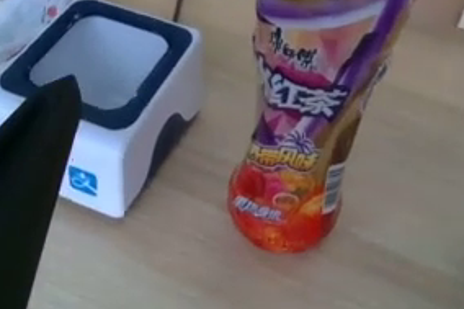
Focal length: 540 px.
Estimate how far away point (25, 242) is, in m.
0.089
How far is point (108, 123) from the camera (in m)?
0.289
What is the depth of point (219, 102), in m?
0.401
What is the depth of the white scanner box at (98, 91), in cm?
33.0
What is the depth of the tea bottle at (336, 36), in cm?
21.2
